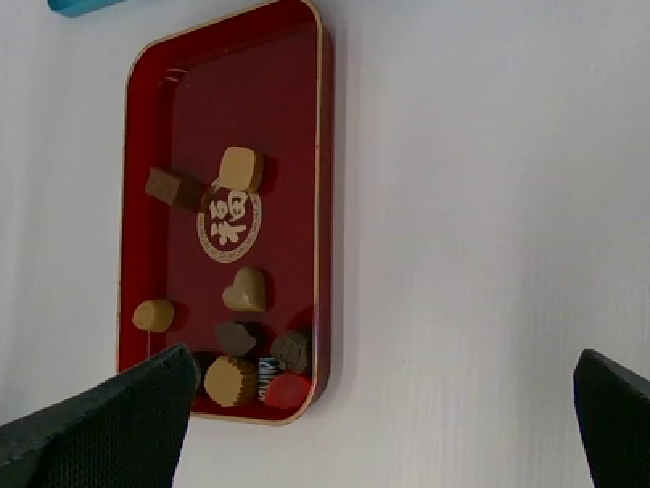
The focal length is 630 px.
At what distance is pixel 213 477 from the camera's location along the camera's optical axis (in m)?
0.389

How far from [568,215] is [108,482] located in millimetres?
225

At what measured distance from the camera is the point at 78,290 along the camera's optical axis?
1.629 ft

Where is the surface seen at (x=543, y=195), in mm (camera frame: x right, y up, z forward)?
(99, 22, 280)

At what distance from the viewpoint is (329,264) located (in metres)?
0.346

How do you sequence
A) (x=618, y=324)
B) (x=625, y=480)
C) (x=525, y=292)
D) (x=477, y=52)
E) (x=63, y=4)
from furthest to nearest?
1. (x=63, y=4)
2. (x=477, y=52)
3. (x=525, y=292)
4. (x=618, y=324)
5. (x=625, y=480)

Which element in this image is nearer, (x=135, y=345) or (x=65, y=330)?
(x=135, y=345)

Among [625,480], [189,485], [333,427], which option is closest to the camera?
[625,480]

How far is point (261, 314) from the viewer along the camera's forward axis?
1.229 ft

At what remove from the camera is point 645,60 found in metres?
0.259

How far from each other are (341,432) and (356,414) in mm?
14

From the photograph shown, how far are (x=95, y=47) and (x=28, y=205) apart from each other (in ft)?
0.469

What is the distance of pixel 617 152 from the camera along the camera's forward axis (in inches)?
10.32

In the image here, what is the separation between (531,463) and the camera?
26.8cm

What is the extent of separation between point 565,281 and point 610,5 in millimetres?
123

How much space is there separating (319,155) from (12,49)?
15.34 inches

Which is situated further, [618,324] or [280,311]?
[280,311]

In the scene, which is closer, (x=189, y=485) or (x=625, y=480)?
(x=625, y=480)

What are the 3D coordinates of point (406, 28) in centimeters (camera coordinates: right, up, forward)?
(4.4, 11.4, 33.8)

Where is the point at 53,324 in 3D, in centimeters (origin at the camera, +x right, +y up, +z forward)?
(-21.0, -6.4, 51.2)

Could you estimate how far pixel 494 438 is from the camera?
0.280 meters

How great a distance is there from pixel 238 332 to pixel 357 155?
12.1 centimetres

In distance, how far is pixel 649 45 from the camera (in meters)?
0.259
